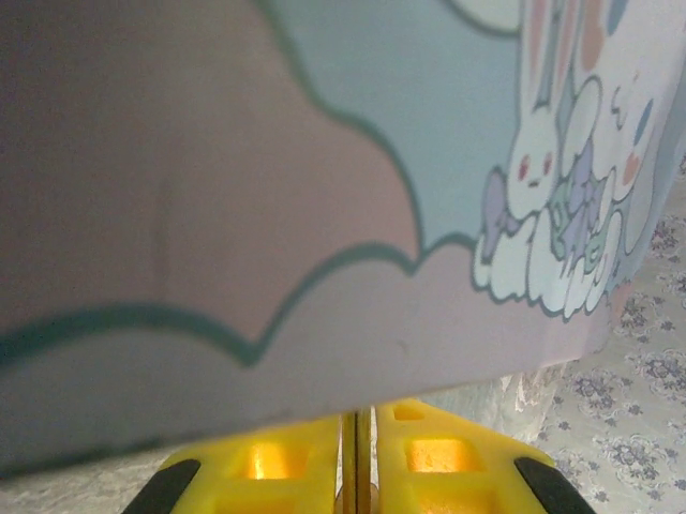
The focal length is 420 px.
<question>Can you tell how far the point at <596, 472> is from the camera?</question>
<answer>52.8cm</answer>
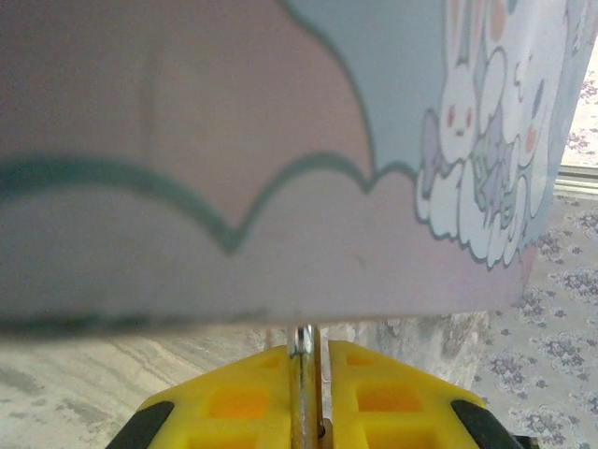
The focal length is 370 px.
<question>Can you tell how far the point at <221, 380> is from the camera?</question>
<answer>7.0cm</answer>
